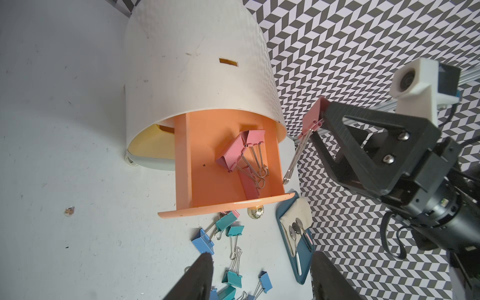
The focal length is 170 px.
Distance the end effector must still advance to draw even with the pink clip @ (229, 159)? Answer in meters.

0.146 metres from the fingertips.

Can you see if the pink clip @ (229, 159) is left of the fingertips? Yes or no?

yes

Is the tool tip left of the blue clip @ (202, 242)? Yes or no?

no

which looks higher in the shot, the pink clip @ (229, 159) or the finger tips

The pink clip @ (229, 159) is higher in the shot.

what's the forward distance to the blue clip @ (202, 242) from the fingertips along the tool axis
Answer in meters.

The blue clip @ (202, 242): 0.183 metres.

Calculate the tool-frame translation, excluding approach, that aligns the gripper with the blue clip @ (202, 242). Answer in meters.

Go 0.108 metres left and 0.220 metres down.

